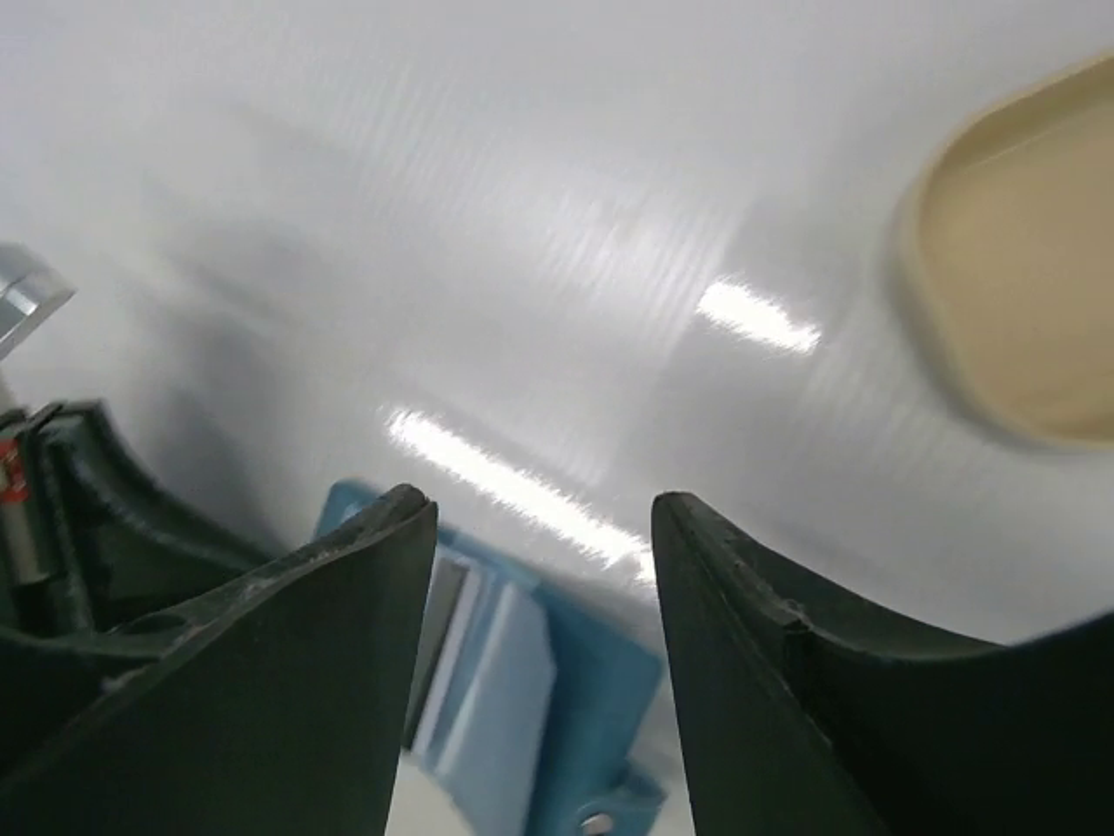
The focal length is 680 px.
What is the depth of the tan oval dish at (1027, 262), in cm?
21.7
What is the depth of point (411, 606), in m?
0.128
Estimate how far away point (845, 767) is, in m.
0.059
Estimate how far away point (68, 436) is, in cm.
22.6
